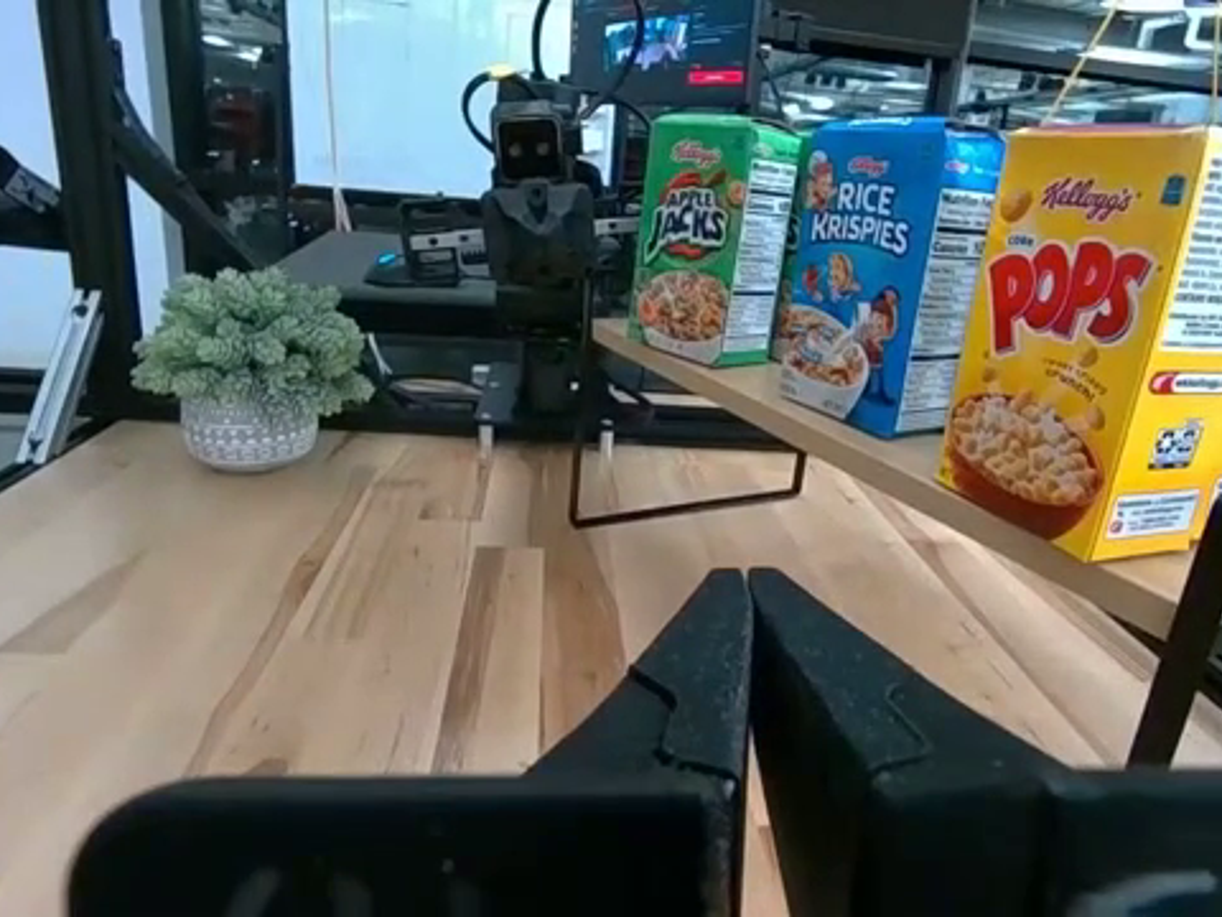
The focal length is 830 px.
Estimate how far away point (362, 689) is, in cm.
39.2
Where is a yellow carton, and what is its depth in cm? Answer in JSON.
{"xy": [1136, 233], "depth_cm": 22.2}
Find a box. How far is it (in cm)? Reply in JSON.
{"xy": [719, 189], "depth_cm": 41.6}
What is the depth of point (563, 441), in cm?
75.8
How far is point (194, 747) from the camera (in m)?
0.342
